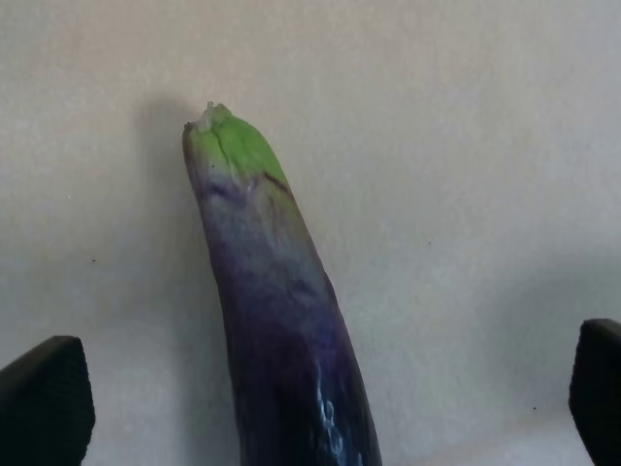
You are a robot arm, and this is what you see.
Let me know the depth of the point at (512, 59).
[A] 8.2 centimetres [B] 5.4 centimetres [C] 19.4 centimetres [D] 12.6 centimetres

[C] 19.4 centimetres

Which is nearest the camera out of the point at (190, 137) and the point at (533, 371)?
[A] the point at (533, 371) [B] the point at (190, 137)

[B] the point at (190, 137)

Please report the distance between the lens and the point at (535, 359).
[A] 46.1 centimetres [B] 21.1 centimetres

[B] 21.1 centimetres

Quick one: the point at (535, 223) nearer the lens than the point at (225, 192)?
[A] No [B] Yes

[A] No

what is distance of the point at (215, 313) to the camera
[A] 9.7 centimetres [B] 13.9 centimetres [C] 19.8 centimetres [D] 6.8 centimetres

[C] 19.8 centimetres

